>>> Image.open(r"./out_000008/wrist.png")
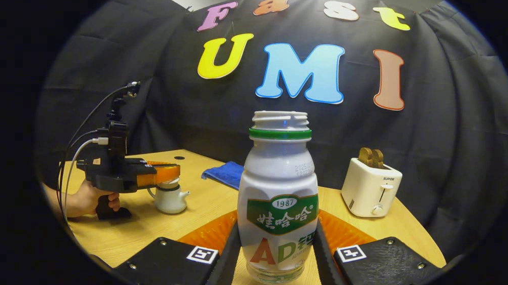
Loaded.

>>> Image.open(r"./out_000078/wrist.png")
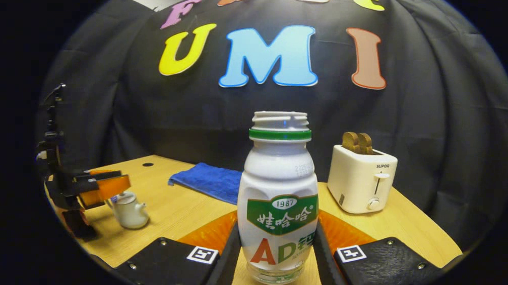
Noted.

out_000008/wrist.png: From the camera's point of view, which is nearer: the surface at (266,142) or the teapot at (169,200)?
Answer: the surface at (266,142)
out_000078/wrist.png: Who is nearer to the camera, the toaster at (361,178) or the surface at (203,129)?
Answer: the toaster at (361,178)
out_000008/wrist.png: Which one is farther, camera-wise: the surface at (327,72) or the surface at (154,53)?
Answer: the surface at (154,53)
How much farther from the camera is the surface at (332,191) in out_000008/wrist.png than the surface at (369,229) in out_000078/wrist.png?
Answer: 32.3 cm
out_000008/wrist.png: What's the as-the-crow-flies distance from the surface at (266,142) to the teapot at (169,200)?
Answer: 33.4 cm
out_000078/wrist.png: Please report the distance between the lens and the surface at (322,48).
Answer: 44.7 cm
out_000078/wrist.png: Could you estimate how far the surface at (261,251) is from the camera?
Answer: 9.0 cm
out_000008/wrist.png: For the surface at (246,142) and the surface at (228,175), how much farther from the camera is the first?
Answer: 14.5 cm
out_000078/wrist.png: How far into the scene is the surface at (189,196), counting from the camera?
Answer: 41.3 cm
